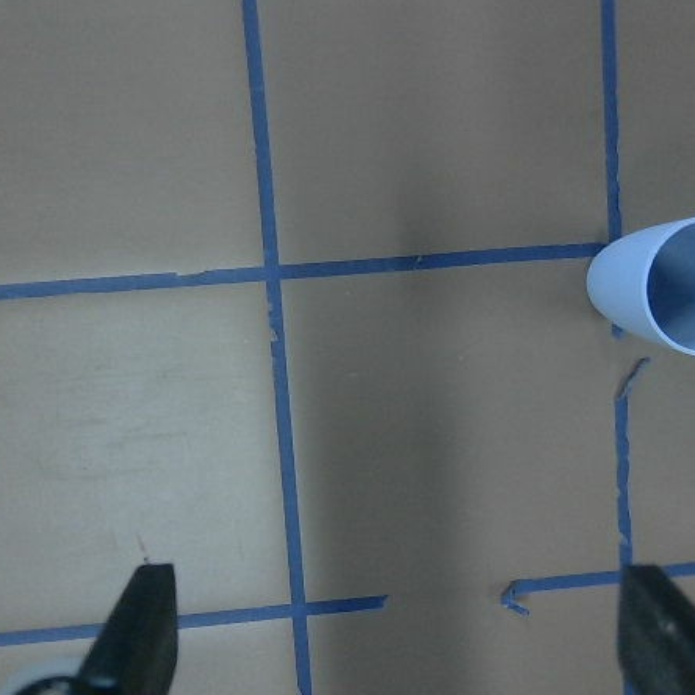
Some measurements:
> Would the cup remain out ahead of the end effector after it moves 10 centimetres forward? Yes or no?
Yes.
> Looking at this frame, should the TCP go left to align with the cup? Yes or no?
No.
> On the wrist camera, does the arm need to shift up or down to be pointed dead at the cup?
Up.
